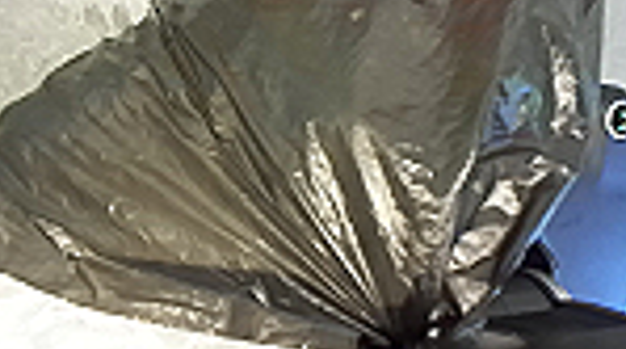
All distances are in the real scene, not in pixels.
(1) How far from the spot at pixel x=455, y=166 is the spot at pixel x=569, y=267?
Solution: Looks like 19.7 inches.
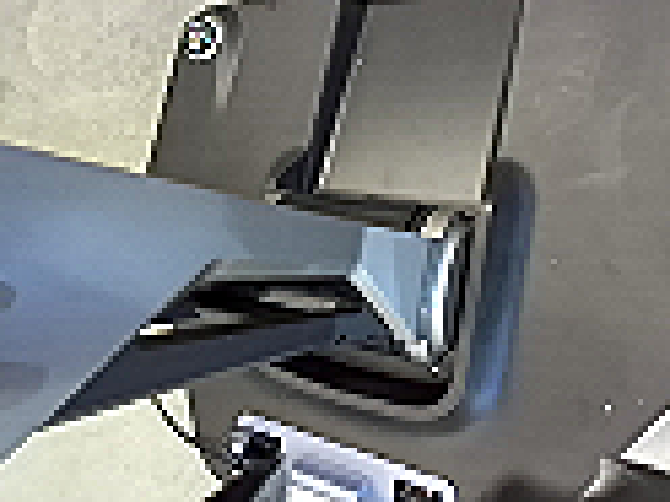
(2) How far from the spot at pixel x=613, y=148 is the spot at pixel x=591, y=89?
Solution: Looks like 2.1 inches.
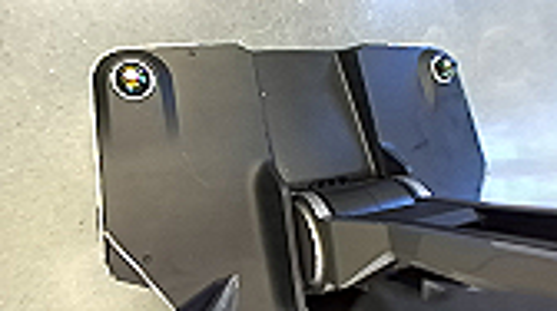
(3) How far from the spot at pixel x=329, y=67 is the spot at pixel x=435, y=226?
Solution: Looks like 15.4 inches.
